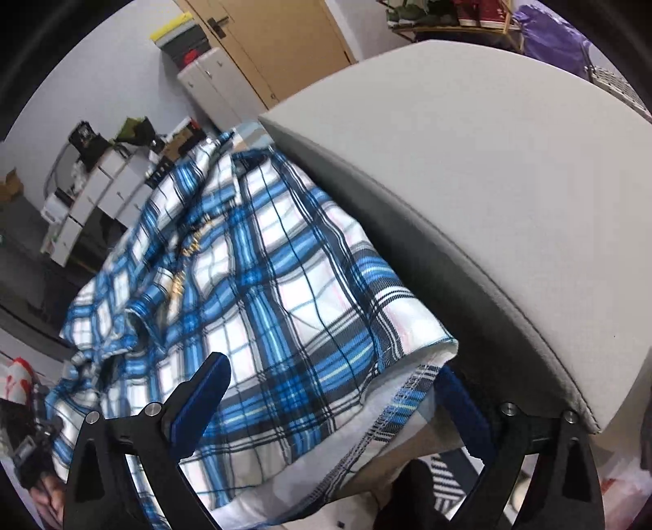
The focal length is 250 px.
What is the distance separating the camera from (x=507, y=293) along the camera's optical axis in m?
0.080

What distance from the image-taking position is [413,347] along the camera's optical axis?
0.318 ft

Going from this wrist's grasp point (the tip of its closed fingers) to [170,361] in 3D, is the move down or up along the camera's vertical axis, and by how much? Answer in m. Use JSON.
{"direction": "down", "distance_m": 0.036}

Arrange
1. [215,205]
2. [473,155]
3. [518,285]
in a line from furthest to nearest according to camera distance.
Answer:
[215,205] → [473,155] → [518,285]

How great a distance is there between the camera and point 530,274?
0.077m

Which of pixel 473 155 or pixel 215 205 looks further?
pixel 215 205

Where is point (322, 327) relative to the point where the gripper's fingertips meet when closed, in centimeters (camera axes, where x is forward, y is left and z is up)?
(0.8, 0.7, 1.1)

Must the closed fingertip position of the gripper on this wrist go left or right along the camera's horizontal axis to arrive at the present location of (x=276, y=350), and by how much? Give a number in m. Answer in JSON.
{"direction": "left", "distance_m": 0.035}

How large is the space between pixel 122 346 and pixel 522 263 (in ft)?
1.161

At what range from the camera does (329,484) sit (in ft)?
0.315

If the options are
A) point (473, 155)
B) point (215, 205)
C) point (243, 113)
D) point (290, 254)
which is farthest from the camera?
point (243, 113)

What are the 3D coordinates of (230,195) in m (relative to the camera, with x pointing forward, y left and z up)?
(0.255, 0.114, 0.096)

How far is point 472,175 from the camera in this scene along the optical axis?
0.108 metres

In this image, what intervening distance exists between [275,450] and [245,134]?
1.584ft

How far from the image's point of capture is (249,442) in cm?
12.5

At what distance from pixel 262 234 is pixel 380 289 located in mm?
124

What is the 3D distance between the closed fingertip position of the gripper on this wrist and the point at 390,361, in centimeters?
3.5

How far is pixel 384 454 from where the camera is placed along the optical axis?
0.319 feet

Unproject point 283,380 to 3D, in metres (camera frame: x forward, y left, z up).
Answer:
(0.136, 0.029, -0.057)

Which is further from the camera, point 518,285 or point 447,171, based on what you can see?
point 447,171

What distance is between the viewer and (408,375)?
0.336ft

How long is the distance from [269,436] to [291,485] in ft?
0.108

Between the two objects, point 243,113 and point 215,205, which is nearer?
point 215,205

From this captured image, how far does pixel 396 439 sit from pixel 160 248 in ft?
1.013

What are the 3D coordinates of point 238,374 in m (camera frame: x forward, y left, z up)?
(0.151, 0.062, -0.061)

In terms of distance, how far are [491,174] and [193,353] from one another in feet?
0.790

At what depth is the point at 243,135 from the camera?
0.400 m
